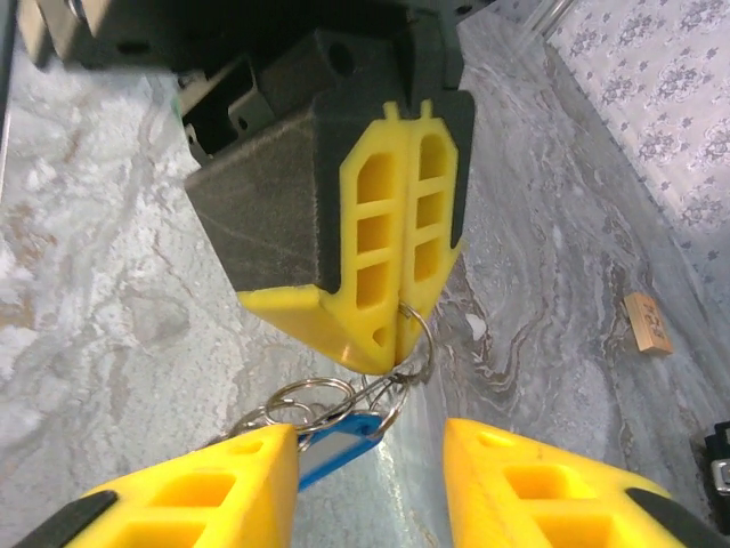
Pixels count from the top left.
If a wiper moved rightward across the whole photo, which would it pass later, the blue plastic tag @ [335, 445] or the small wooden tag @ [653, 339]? the small wooden tag
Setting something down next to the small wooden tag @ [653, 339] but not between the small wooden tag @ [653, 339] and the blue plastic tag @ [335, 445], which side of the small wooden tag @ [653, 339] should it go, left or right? right
